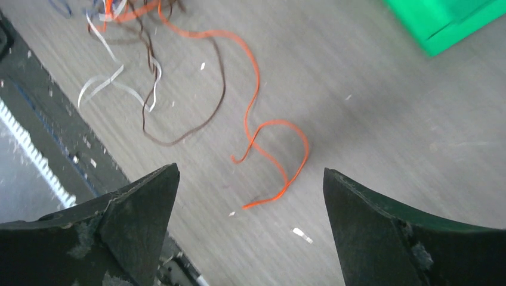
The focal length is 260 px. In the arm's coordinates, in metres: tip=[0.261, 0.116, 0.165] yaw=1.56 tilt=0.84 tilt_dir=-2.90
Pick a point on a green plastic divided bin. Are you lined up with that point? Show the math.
Green plastic divided bin: pixel (440, 21)
Where the gripper would land, going straight down: (287, 149)
Gap right in the picture ≈ 0.130 m
Gap up in the picture ≈ 0.112 m
Picture right, in the arm's axes = (cos(yaw), sin(yaw)) = (cos(1.56), sin(1.56)) = (0.011, 1.000)
Picture up, in the arm's axes = (-sin(yaw), cos(yaw)) = (-1.000, 0.011)
Move = gap right · picture right + gap up · picture up = 0.130 · (0.011, 1.000) + 0.112 · (-1.000, 0.011) = (-0.111, 0.131) m
Goal = tip + move = (0.261, 0.116) + (-0.111, 0.131) = (0.150, 0.247) m
Distance to move = √((-0.111)² + 0.131²) = 0.172 m
Lined up (within 0.02 m)? 0.172 ≥ 0.02, so no
